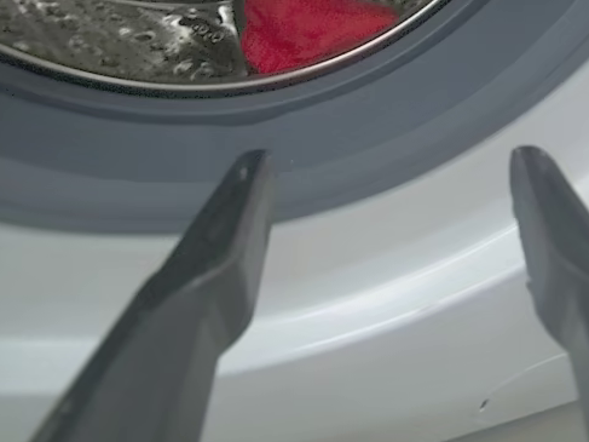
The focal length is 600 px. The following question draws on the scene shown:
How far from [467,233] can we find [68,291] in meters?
0.185

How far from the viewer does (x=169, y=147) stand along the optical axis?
26.6 cm

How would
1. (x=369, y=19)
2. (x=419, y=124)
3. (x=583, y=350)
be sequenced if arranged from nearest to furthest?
(x=583, y=350)
(x=419, y=124)
(x=369, y=19)

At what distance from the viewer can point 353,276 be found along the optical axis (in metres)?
0.314

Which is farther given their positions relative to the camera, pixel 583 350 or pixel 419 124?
pixel 419 124

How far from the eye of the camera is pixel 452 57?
26.2 cm

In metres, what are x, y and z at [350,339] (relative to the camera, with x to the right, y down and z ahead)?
(0.030, 0.061, 0.322)

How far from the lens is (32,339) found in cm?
29.3

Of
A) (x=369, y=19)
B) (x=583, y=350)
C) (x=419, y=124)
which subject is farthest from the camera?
(x=369, y=19)

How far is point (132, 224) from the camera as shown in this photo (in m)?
0.258

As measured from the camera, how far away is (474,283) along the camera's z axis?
312 millimetres

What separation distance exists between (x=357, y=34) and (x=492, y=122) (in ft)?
0.374

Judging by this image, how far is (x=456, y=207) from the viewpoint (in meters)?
0.291

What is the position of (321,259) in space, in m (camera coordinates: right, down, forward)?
(0.013, 0.019, 0.300)

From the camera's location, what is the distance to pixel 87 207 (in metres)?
0.246

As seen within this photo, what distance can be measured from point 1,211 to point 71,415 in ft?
0.618

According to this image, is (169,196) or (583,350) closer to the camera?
(583,350)

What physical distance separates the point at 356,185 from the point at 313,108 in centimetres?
4.7

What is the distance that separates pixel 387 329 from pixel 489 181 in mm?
97

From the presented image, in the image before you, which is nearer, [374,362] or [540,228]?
[540,228]

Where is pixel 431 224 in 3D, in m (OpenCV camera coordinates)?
(0.068, 0.003, 0.297)

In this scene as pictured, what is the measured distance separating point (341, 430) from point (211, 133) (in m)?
0.231

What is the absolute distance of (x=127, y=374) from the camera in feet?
0.252
